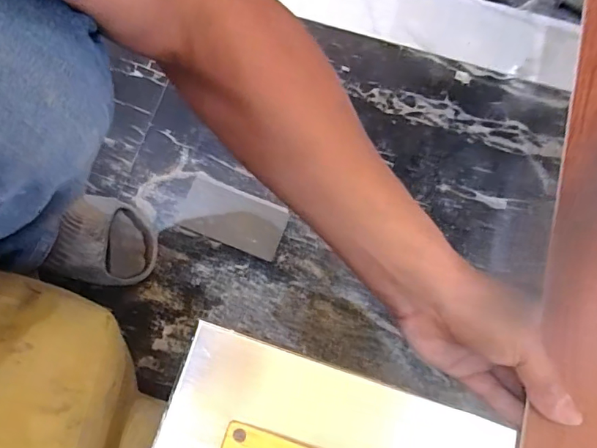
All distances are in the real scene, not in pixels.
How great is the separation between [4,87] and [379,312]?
0.538m

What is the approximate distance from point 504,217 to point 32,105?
64.6cm

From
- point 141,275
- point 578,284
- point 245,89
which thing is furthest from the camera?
point 141,275

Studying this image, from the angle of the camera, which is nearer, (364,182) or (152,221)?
(364,182)

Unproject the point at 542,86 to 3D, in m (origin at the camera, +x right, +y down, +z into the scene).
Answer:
(0.354, -0.202, 0.774)

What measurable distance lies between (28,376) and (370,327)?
0.416 m

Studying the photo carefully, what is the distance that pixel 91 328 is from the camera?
0.393 metres

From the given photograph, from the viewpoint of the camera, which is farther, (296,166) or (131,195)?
(131,195)

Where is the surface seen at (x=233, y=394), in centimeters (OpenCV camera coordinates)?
(-4.5, 11.7, 33.3)

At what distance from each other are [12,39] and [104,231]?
16.83 inches

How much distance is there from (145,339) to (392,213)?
39.7cm

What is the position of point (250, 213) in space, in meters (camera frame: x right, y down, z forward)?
(-0.066, -0.015, 0.658)

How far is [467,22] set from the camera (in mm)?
806

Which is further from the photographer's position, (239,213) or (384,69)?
(384,69)

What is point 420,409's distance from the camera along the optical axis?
347 millimetres

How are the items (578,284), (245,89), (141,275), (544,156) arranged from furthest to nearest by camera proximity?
(544,156) > (141,275) > (578,284) > (245,89)

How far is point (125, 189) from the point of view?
2.132 ft

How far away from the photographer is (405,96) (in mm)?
745

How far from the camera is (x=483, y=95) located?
2.517 feet

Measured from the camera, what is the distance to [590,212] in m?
0.410

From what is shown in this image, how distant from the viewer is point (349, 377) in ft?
1.138

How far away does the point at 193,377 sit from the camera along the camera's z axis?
0.332 m

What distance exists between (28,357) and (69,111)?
22.3 cm
